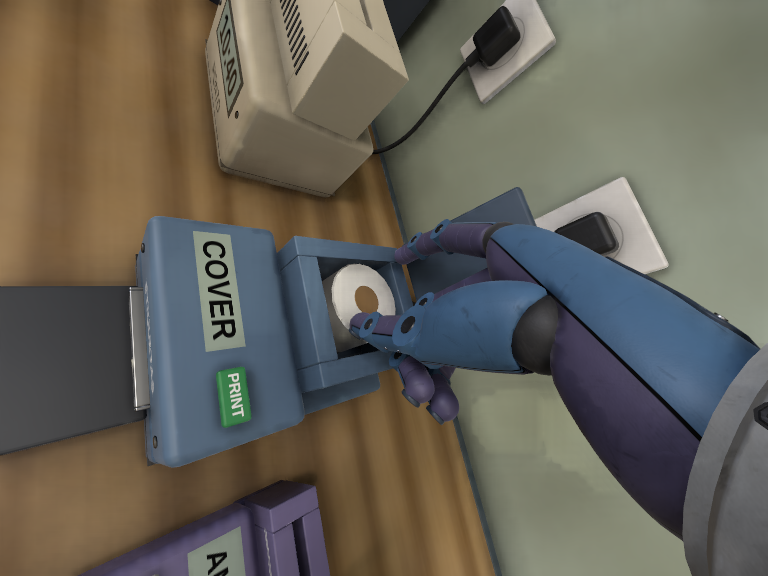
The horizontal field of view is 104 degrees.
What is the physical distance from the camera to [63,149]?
0.670 feet

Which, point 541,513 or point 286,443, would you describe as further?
point 541,513

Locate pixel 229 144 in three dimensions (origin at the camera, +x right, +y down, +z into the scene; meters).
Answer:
(-0.128, -0.119, 0.251)

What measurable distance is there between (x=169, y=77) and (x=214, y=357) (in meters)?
0.276

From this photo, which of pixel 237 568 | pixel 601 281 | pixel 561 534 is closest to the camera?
pixel 601 281

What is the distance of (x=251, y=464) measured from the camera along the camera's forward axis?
0.214 m

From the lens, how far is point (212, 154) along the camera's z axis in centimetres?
27.7

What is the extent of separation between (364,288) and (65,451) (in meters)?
0.188

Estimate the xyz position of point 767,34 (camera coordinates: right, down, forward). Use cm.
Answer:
(26.3, -17.4, 20.8)

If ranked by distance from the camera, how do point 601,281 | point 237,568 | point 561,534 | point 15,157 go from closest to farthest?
point 601,281 < point 237,568 < point 15,157 < point 561,534

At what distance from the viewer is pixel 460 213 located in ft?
1.242

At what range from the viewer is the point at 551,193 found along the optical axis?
304 millimetres

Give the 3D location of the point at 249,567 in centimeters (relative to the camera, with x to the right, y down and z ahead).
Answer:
(-7.6, 15.8, 17.1)

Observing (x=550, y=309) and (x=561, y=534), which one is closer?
(x=550, y=309)

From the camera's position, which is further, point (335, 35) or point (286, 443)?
point (286, 443)

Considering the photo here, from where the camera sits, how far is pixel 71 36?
0.232 meters

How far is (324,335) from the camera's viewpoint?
0.599ft

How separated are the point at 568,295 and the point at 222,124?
300 mm

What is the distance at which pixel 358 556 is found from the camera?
241 millimetres

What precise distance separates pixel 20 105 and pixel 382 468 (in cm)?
38.1

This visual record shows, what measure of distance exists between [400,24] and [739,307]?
47.9 centimetres

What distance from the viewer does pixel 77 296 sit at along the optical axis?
0.168 metres

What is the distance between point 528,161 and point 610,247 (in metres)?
0.130
